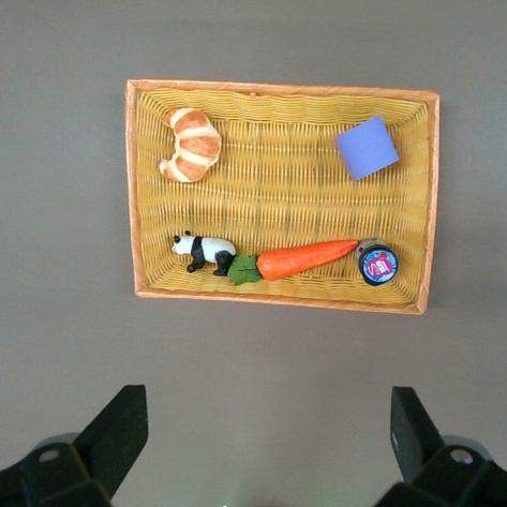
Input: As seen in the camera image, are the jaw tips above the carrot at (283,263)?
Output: No.
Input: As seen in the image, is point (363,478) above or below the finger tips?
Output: Point (363,478) appears below the finger tips in the image.
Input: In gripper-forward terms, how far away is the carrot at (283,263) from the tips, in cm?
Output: 41.7 cm more.
